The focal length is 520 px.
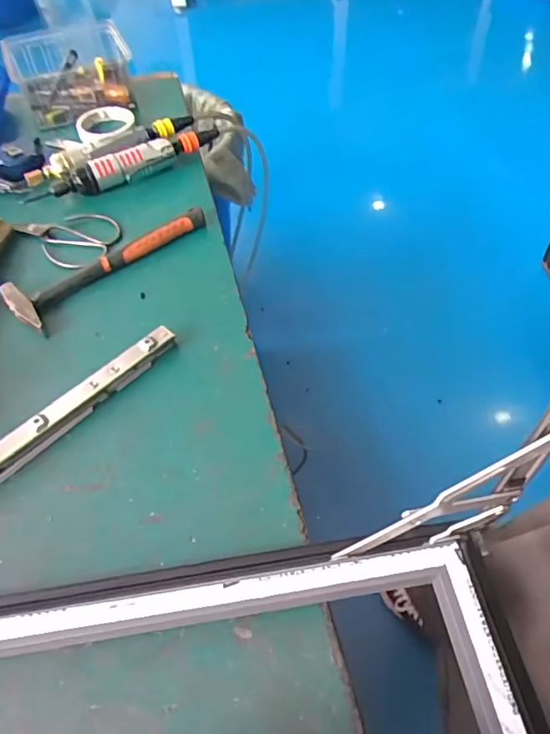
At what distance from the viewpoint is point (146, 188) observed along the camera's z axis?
72.5cm

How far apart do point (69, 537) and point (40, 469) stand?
2.88 inches

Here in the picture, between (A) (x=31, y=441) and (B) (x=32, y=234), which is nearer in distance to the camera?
(A) (x=31, y=441)

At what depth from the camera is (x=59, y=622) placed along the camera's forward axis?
1.188 feet

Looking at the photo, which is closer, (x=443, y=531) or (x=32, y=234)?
(x=443, y=531)

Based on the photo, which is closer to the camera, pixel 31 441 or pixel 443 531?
pixel 443 531

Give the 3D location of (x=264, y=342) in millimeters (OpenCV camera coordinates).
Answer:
(-34, -80, 1677)

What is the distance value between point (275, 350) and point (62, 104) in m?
0.988

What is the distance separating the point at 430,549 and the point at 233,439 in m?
0.195

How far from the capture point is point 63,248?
2.138 ft

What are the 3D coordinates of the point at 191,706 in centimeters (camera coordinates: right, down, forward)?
(-5.7, 23.2, 35.5)

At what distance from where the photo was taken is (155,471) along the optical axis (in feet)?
1.534

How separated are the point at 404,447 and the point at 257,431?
1612 mm

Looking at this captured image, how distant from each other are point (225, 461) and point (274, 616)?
13.7 centimetres

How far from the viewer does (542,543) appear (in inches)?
19.25

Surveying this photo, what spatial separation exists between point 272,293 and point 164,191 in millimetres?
1055

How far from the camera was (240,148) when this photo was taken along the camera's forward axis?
123.6 centimetres

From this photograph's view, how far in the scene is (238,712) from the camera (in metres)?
0.352

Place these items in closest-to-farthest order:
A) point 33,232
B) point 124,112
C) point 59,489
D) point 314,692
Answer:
1. point 314,692
2. point 59,489
3. point 33,232
4. point 124,112

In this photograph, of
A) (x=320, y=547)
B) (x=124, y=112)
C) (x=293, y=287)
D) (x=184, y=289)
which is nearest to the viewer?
(x=320, y=547)

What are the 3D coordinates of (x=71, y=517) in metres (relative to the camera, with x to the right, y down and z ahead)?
(-0.175, 0.129, 0.446)

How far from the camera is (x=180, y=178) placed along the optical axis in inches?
29.44

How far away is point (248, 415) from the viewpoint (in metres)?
0.497
